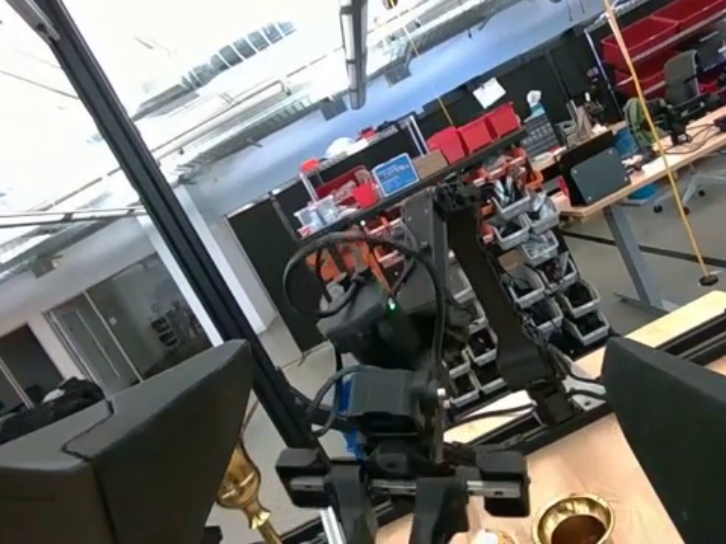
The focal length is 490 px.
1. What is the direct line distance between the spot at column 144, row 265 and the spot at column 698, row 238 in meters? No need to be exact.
4.8 m
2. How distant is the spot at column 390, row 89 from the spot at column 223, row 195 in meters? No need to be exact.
2.0 m
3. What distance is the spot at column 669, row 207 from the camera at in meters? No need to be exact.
3.9 m
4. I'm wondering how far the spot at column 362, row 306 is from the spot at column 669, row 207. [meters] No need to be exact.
4.3 m
